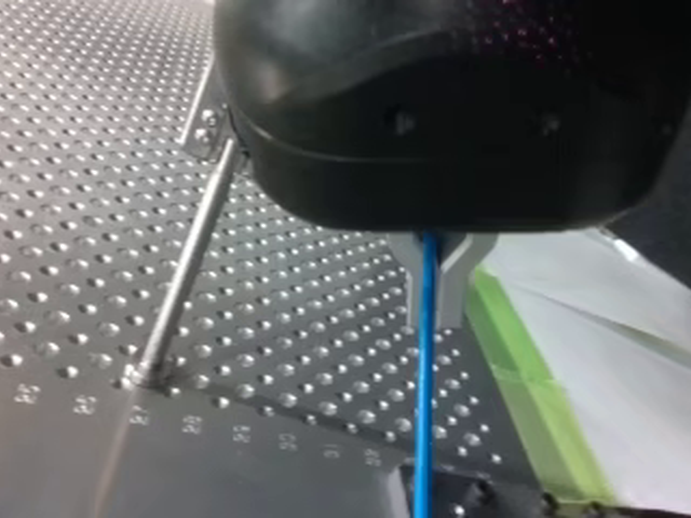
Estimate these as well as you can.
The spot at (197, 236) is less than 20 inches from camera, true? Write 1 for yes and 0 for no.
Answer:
1
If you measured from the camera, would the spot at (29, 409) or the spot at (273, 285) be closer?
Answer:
The nearer one is the spot at (29, 409).
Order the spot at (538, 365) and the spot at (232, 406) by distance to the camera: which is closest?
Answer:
It looks like the spot at (232, 406) is nearer.
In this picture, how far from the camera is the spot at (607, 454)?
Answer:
Close to 14.5 inches.
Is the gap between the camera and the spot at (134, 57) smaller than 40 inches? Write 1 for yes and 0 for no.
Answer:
1
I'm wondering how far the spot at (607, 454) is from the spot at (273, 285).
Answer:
That's roughly 8.5 inches.
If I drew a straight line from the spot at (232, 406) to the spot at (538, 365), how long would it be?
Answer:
It comes to 8.7 inches.
